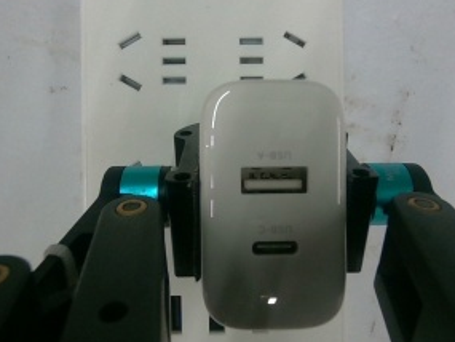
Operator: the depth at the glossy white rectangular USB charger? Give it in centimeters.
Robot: 7 cm.
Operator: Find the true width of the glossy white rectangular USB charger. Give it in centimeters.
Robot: 3 cm.
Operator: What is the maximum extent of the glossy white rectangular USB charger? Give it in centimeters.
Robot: 5 cm.
